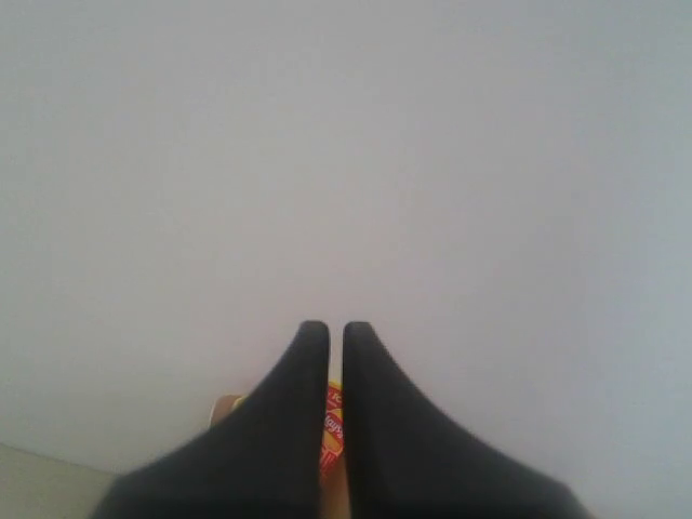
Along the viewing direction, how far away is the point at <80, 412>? 67.7 cm.
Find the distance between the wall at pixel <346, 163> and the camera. 65.2 cm.
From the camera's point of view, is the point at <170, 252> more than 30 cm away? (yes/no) Yes.
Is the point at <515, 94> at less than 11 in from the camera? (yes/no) No.
